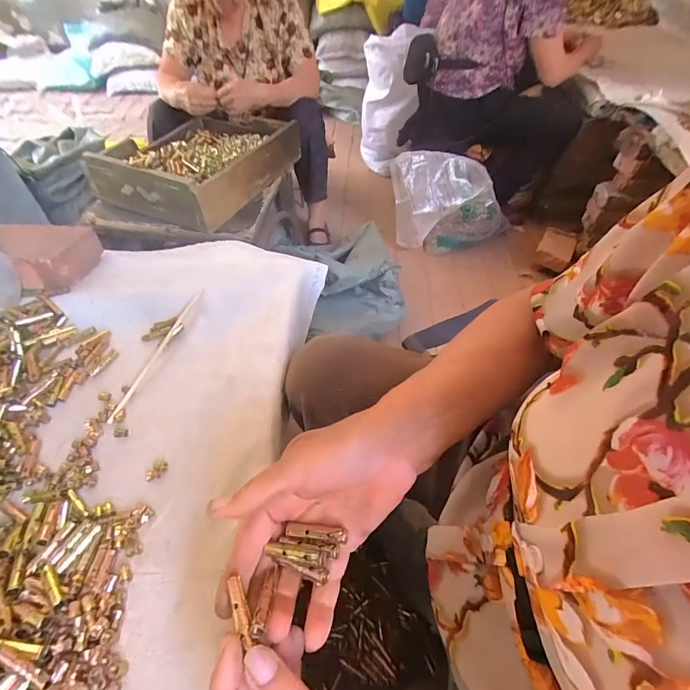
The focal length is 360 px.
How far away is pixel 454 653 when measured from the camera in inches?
10.80

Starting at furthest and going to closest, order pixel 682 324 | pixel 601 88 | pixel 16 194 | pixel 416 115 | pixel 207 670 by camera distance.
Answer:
pixel 416 115
pixel 601 88
pixel 16 194
pixel 207 670
pixel 682 324

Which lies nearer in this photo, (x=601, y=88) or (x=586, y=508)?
(x=586, y=508)

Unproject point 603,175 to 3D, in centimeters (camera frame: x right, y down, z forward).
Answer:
(101.2, -66.5, 142.2)

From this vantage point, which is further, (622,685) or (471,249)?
(471,249)

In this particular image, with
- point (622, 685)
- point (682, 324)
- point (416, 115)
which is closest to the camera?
point (622, 685)

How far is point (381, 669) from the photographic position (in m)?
0.486

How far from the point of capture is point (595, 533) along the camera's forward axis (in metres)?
0.165

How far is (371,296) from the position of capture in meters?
1.139

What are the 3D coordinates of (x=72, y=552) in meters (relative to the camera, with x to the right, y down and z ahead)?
(-0.224, 0.170, 0.298)

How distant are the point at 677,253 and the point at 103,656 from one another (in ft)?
1.469

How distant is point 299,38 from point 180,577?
4.448ft

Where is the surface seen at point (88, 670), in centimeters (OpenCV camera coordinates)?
(-17.7, 22.6, 25.1)

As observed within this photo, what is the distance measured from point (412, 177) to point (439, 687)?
129.8 centimetres

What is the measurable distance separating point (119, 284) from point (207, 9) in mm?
1029

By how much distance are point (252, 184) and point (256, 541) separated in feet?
2.873

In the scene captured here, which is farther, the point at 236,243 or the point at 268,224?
the point at 268,224

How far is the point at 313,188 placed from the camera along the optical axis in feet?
4.260

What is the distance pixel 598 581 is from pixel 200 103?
126.2cm

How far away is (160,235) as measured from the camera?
2.873 feet

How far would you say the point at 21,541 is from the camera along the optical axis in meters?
0.305

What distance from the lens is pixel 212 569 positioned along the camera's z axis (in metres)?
0.291

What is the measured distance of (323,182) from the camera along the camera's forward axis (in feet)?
4.227
